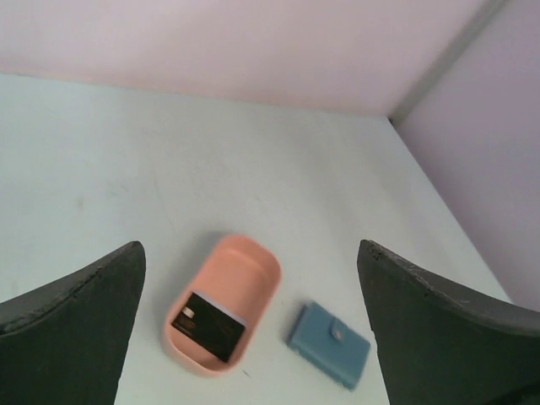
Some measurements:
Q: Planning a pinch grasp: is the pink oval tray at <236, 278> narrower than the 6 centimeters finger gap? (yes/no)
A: No
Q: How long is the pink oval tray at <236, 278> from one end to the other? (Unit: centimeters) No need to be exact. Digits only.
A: 19
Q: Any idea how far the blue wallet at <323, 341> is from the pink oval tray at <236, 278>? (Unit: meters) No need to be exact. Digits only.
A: 0.15
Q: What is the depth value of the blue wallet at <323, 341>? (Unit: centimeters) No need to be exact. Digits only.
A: 50
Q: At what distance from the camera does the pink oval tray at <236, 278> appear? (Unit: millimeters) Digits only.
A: 515
